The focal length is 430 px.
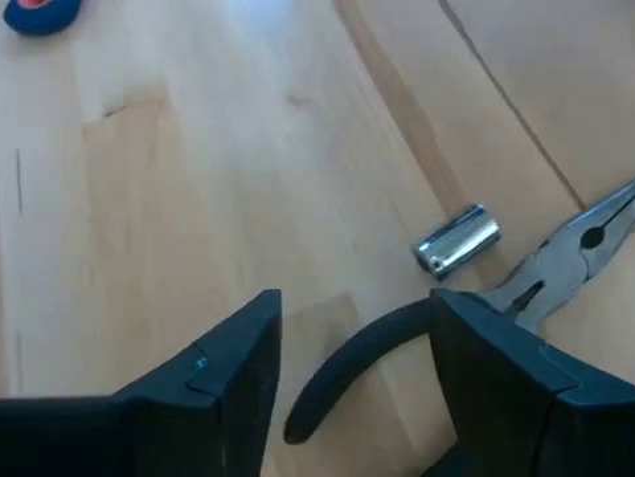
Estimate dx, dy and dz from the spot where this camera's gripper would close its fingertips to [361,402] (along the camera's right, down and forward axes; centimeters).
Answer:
(0.0, 3.7, 3.6)

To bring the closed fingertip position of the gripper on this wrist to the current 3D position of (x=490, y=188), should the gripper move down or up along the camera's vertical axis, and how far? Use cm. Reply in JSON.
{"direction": "up", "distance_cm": 3.7}

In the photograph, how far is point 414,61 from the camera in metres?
0.188

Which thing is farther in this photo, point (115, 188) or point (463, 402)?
point (115, 188)

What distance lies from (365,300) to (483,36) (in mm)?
128

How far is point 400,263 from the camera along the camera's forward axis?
0.520 feet

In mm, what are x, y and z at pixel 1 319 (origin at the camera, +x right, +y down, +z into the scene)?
(-128, 33, 180)

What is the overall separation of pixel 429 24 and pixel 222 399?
19.0 centimetres

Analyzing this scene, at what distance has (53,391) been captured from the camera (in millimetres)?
165

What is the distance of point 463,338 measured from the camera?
85 mm

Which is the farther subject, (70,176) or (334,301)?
(70,176)

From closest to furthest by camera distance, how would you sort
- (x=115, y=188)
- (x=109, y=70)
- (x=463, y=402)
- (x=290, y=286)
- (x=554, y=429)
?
(x=554, y=429) < (x=463, y=402) < (x=290, y=286) < (x=115, y=188) < (x=109, y=70)

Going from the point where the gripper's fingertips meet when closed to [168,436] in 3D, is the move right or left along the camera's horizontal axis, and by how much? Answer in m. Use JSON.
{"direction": "left", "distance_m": 0.030}

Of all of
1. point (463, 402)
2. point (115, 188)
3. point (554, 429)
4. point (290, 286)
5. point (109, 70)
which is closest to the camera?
point (554, 429)

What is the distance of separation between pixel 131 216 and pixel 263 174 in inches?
2.33

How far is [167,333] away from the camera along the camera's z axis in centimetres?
16.5

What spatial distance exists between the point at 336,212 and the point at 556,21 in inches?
5.05

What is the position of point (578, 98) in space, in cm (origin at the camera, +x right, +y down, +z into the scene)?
(10.5, -5.6, 16.8)

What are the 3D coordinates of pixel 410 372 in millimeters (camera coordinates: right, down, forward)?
(32, 45, 145)

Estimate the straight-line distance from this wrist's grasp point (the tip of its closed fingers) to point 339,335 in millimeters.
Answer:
48

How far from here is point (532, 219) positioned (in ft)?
0.509

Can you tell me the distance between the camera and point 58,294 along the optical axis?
0.588 feet

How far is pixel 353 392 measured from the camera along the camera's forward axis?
14.6 cm

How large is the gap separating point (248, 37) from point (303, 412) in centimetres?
17.1

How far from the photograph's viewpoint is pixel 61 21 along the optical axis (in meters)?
0.231

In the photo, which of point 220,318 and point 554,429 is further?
point 220,318

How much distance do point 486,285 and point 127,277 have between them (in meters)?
0.138
